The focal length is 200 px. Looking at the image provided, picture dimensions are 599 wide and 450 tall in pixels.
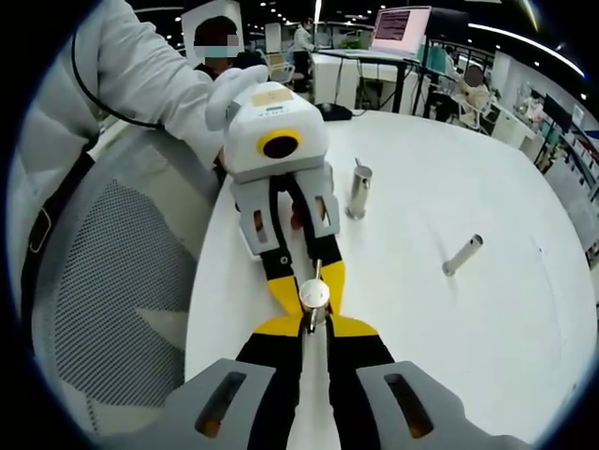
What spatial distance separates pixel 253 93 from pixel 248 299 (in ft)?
0.575

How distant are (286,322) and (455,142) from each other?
1.832 feet

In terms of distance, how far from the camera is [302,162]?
14.3 cm

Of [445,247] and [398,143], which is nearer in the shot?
[445,247]

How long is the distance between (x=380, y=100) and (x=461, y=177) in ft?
7.043

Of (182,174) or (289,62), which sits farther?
(289,62)

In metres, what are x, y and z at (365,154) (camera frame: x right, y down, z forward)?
(0.101, -0.132, 0.322)

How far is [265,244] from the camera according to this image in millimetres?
148

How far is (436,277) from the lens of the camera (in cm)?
18.4

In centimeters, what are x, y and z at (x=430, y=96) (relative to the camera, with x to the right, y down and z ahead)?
(133.4, -144.6, 148.2)

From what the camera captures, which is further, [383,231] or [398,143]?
[398,143]

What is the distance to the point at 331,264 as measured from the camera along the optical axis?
0.149m

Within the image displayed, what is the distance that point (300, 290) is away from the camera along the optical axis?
0.391 feet

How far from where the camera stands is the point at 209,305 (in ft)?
0.573

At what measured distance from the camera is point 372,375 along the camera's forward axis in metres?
0.054

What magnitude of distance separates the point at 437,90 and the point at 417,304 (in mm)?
2531

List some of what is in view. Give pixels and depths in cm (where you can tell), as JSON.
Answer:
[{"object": "thin cotter pin", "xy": [313, 319], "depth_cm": 11.7}, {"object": "mesh chair", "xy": [113, 281]}]

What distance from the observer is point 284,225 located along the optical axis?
0.764 feet
